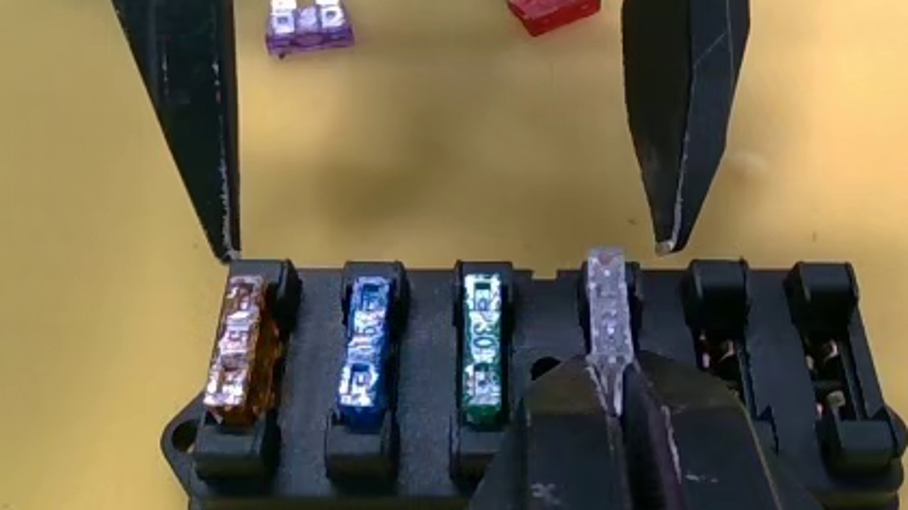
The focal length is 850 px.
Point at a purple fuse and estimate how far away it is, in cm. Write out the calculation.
Position in the image: (303, 22)
Opposite edges: (266, 29), (347, 16)
Span in the image = sqrt((347 - 266)^2 + (29 - 16)^2) = 82 px
Physical span: about 1.7 cm
Depth = focal length * physical span / span in the image = 850 * 1.7 / 82 = 17.6 cm
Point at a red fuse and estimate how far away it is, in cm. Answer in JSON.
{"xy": [552, 3], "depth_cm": 18.6}
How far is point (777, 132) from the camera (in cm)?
17.3
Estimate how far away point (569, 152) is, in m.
0.17
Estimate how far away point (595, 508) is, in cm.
6.5
